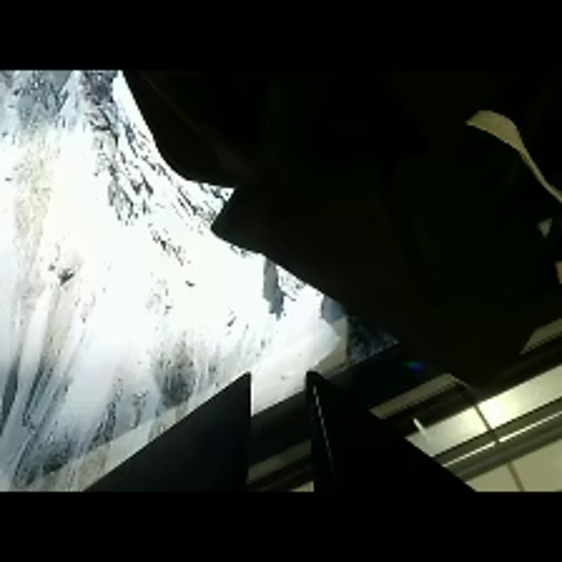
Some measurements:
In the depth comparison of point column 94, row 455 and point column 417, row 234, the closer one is point column 417, row 234.
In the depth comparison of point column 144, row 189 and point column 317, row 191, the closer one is point column 317, row 191.
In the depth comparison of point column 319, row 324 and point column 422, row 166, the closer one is point column 422, row 166.
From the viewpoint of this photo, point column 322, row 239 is 14 inches away.
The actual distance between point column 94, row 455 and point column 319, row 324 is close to 8 inches.
